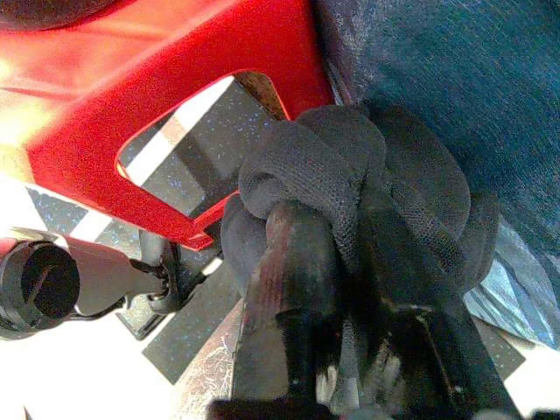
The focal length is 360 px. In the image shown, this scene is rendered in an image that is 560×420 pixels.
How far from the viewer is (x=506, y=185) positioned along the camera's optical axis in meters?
0.191

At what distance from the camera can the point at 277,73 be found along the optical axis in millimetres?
317

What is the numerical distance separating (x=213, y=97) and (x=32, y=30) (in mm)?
461

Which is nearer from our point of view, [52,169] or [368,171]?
[368,171]

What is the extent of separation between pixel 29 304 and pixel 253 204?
348 mm

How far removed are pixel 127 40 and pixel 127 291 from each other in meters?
0.381

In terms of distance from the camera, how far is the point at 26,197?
30.04 inches

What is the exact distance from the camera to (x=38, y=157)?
0.253 metres

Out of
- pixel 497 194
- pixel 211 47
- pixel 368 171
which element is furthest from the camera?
pixel 211 47

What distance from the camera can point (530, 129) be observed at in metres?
0.156

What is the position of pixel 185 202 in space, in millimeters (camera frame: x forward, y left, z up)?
(695, 184, 5)

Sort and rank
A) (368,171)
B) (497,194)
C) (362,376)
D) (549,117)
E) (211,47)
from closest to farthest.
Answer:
(362,376)
(368,171)
(549,117)
(497,194)
(211,47)

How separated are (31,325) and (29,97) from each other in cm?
22.2

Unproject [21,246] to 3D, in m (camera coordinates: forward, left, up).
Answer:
(0.343, 0.251, -0.041)

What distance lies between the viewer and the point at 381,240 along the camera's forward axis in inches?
2.54

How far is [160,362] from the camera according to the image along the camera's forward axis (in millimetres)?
699

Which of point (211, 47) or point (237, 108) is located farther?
point (237, 108)

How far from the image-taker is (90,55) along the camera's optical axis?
0.811 feet

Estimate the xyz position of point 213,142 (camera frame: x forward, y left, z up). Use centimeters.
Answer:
(69.7, 12.9, 12.4)

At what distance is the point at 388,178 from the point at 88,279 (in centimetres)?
42.9

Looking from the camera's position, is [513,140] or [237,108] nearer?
[513,140]

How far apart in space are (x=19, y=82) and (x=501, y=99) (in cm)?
30.1

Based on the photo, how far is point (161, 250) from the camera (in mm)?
673
